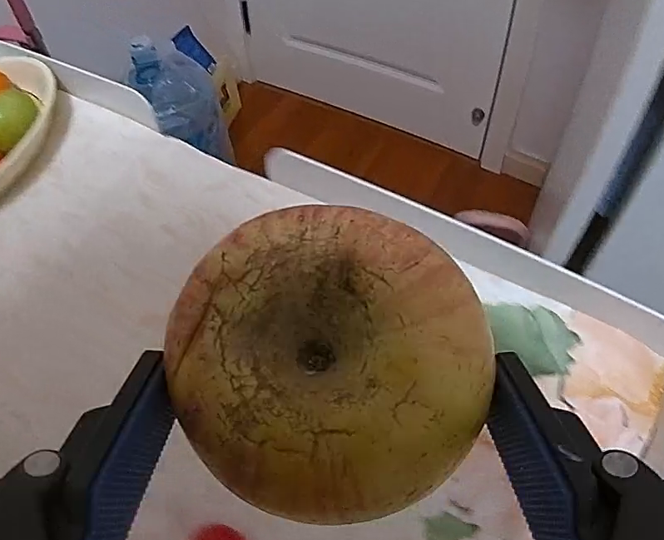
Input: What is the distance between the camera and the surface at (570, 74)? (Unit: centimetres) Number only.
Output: 99.0
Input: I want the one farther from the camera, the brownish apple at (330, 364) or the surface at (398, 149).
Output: surface at (398, 149)
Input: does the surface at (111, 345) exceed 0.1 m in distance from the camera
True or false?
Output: true
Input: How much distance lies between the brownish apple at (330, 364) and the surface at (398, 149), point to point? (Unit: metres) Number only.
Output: 1.346
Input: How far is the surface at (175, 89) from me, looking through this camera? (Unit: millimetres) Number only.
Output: 952
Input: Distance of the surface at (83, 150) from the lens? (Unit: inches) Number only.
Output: 13.8
